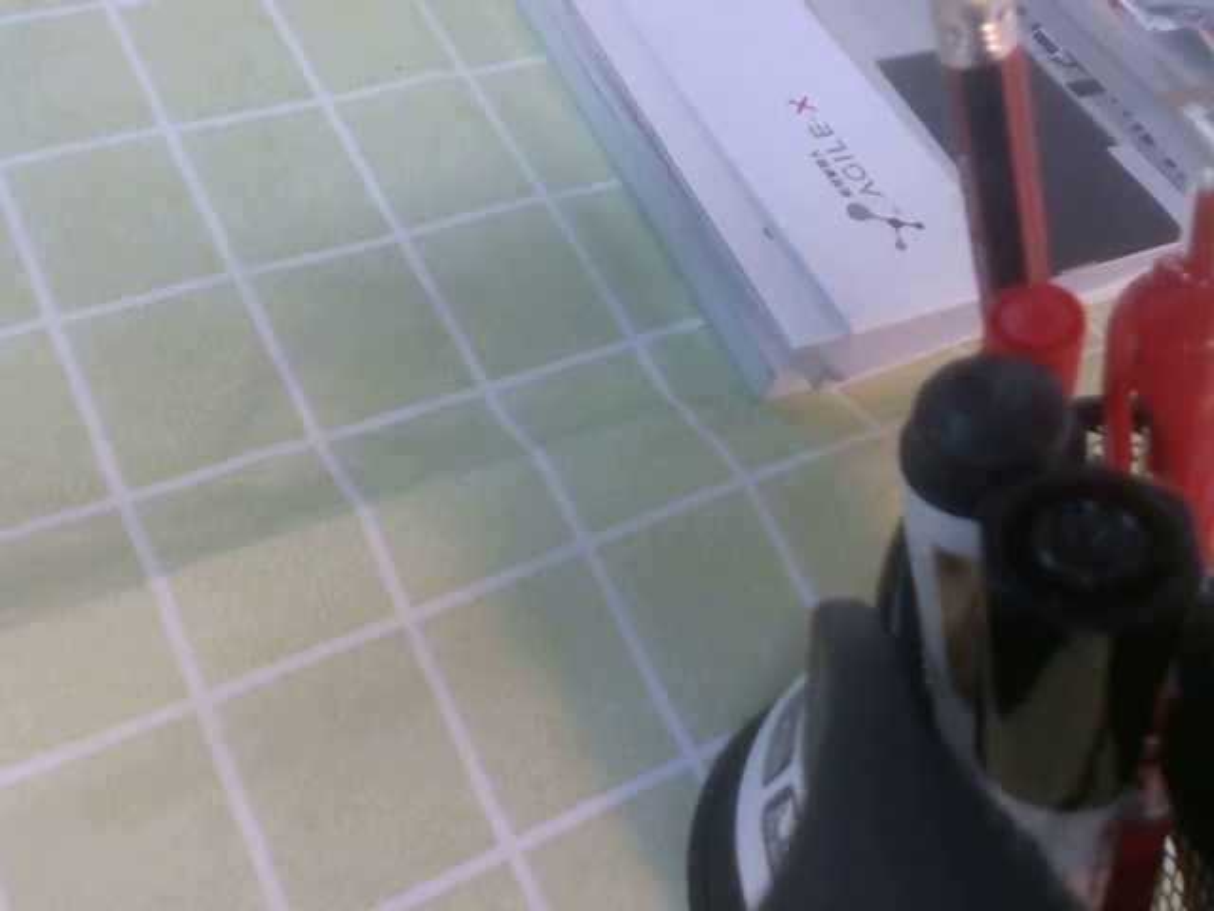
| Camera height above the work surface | 210 millimetres |
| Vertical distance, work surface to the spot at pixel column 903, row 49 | 26 millimetres |
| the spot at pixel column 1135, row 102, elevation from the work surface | 27 millimetres |
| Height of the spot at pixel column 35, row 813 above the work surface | 0 millimetres |
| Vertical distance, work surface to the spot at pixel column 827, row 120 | 27 millimetres |
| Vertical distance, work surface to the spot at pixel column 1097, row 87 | 27 millimetres |
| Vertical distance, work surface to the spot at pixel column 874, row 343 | 23 millimetres |
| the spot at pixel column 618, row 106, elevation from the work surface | 17 millimetres |
